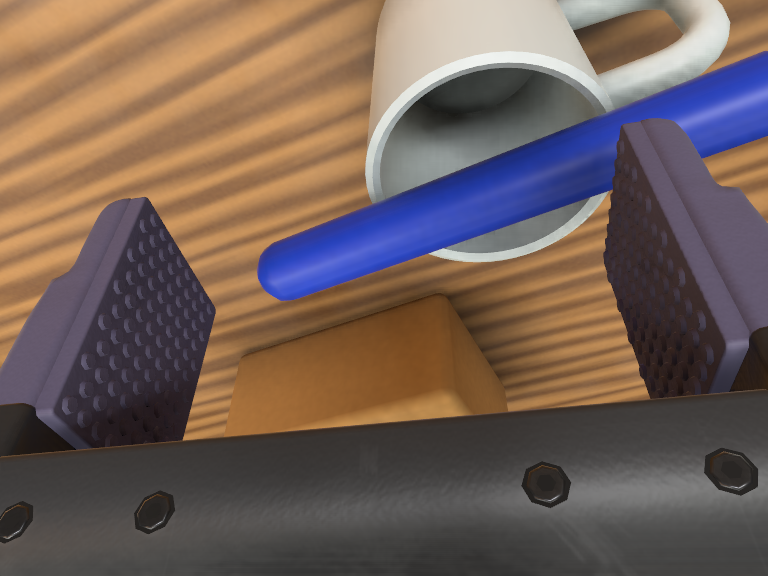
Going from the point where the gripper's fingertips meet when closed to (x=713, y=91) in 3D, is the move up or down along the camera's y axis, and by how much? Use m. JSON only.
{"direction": "up", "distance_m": 0.031}

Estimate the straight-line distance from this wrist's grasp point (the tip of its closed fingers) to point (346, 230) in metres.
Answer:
0.04

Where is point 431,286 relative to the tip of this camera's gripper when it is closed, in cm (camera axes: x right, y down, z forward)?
(2.5, 1.2, 19.4)

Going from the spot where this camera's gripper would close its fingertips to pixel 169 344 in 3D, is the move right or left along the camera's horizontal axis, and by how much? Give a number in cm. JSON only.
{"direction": "left", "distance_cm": 4.6}

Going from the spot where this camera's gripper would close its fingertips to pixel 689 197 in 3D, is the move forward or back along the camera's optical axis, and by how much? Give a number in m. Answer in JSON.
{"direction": "back", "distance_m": 0.038}

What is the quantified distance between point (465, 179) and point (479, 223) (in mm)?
12

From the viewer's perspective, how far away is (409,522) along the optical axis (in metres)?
0.06

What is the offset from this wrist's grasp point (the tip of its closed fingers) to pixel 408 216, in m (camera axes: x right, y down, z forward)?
(0.006, -0.006, 0.026)

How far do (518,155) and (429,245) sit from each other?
0.03m

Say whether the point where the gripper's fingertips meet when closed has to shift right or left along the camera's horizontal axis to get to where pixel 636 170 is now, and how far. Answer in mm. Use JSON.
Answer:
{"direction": "right", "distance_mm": 44}

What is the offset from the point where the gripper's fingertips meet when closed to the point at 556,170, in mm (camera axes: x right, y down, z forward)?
(41, -16, 13)

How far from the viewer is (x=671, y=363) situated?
0.10 metres

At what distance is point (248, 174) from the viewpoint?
0.27 metres

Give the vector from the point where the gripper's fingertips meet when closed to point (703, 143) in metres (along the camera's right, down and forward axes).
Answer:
(0.073, -0.020, 0.005)

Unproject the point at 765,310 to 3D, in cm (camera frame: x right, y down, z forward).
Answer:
(4.9, 0.3, 7.6)

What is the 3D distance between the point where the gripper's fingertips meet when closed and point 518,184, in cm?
3.9

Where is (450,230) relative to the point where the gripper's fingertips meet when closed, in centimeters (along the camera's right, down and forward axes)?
(1.7, -0.2, 2.5)

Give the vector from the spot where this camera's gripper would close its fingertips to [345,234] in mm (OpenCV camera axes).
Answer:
(-11, -2, 33)

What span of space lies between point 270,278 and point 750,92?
0.13 metres

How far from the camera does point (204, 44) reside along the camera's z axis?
0.23 m
